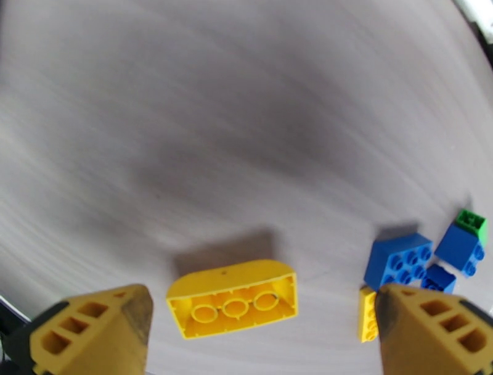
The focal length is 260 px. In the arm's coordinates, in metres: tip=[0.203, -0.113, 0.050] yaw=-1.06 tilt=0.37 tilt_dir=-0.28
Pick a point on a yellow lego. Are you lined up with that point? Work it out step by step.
Yellow lego: at (243, 296)
Spot straight below the gripper: (240, 252)
Error right in the image ≈ -0.002 m
Error up in the image ≈ -0.016 m
Image right, in the arm's axes = (cos(yaw), sin(yaw)) = (cos(-1.06), sin(-1.06)) = (0.489, -0.872)
Image up, in the arm's axes = (-sin(yaw), cos(yaw)) = (0.872, 0.489)
Move = error right × image right + error up × image up = -0.002 × (0.489, -0.872) + (-0.016) × (0.872, 0.489) = (-0.015, -0.006) m
Goal = tip + move = (0.203, -0.113) + (-0.015, -0.006) = (0.188, -0.119) m
Distance to move = √((-0.015)² + (-0.006)²) = 0.016 m
Lined up (within 0.02 m)? 0.016 < 0.02, so yes
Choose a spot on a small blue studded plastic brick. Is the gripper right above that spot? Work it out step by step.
Small blue studded plastic brick: at (397, 259)
Spot straight below the gripper: (240, 252)
Error right in the image ≈ 0.096 m
Error up in the image ≈ -0.013 m
Image right, in the arm's axes = (cos(yaw), sin(yaw)) = (cos(-1.06), sin(-1.06)) = (0.489, -0.872)
Image up, in the arm's axes = (-sin(yaw), cos(yaw)) = (0.872, 0.489)
Move = error right × image right + error up × image up = 0.096 × (0.489, -0.872) + (-0.013) × (0.872, 0.489) = (0.036, -0.090) m
Goal = tip + move = (0.203, -0.113) + (0.036, -0.090) = (0.239, -0.203) m
Distance to move = √(0.036² + (-0.090)²) = 0.097 m
Lined up (within 0.02 m)? 0.097 ≥ 0.02, so no
